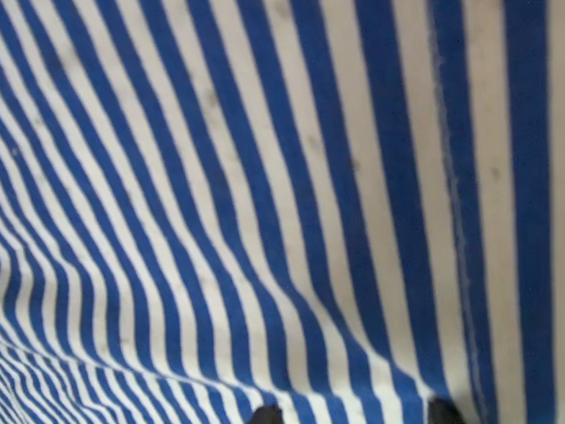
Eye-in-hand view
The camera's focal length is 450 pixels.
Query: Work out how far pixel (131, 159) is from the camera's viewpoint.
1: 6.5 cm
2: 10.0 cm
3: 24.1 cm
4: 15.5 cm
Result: 2
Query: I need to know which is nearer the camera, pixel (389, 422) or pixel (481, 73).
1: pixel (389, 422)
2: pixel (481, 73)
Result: 2
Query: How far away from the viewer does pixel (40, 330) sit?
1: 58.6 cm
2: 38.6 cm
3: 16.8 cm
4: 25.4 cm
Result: 3
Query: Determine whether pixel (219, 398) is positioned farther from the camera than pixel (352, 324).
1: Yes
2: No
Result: 1
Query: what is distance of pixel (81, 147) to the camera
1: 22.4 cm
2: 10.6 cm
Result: 2
